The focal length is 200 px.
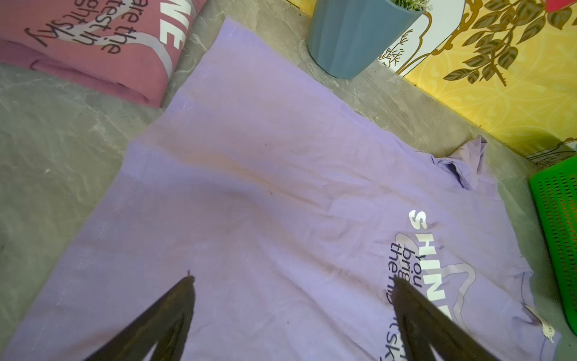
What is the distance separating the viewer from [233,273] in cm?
18.9

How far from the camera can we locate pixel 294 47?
0.327 m

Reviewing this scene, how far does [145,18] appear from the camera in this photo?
20.2 cm

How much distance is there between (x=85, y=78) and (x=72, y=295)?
179mm

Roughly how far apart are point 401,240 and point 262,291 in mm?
198

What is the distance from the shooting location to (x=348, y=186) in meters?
0.273

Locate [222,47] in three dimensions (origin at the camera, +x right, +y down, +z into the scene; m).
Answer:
(-0.092, -0.161, 0.273)

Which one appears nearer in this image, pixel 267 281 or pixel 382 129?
pixel 267 281

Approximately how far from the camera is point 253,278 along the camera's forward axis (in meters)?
0.194

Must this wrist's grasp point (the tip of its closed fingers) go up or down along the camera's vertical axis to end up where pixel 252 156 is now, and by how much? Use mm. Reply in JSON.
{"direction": "up", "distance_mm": 71}

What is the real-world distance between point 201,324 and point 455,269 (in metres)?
0.340

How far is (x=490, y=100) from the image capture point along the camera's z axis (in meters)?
0.452

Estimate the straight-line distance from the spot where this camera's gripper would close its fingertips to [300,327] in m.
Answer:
0.133

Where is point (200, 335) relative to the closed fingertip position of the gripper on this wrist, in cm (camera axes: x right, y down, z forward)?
(-7.4, 7.4, 7.1)

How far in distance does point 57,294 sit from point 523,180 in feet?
2.566

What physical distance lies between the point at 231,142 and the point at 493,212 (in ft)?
1.582

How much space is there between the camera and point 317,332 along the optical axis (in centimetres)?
19.8

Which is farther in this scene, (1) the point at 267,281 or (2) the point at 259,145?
(2) the point at 259,145

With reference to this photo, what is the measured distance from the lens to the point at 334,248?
9.26 inches

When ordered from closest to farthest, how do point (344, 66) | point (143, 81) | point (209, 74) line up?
point (143, 81)
point (209, 74)
point (344, 66)

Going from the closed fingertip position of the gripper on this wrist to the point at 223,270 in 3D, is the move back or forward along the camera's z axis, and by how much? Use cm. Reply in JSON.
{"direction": "forward", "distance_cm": 9.2}

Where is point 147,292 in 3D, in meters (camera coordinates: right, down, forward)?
(-0.116, 0.089, 0.163)

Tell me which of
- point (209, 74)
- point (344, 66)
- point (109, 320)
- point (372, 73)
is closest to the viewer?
point (109, 320)

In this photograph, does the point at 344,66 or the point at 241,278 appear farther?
the point at 344,66

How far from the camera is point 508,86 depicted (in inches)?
16.46

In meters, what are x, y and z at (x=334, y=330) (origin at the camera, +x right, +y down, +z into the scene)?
(0.044, 0.148, 0.205)

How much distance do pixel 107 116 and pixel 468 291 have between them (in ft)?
1.606
